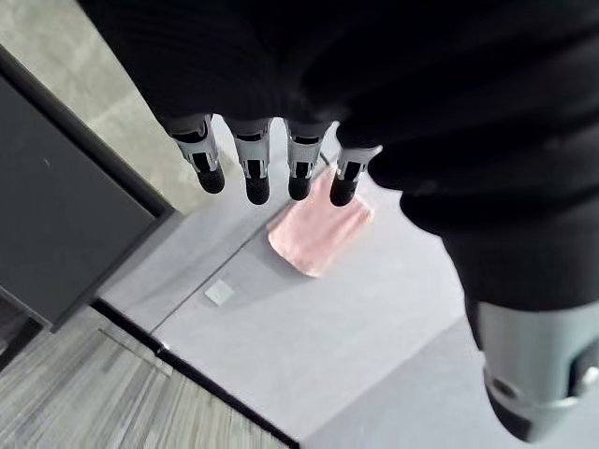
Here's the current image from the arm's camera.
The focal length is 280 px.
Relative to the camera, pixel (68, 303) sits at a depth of 505 mm.
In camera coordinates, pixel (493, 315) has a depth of 94 mm.
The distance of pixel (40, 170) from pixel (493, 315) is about 624 mm.
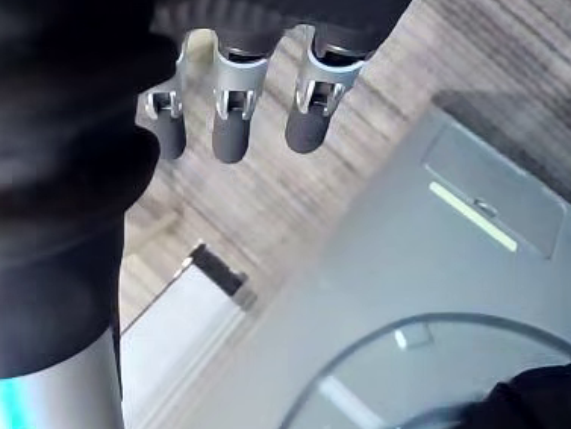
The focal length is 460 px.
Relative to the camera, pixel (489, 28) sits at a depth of 476 mm.
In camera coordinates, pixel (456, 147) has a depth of 493 mm.
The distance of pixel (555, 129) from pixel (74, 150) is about 550 mm.
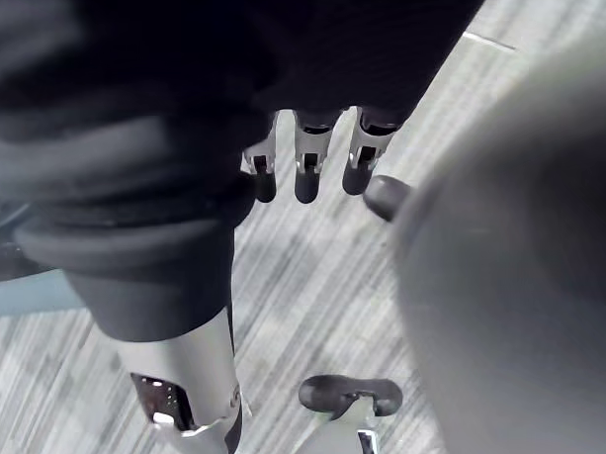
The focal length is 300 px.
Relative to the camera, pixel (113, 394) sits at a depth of 680 mm.
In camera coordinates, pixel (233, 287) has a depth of 618 mm.
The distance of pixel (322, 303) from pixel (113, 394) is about 555 mm.
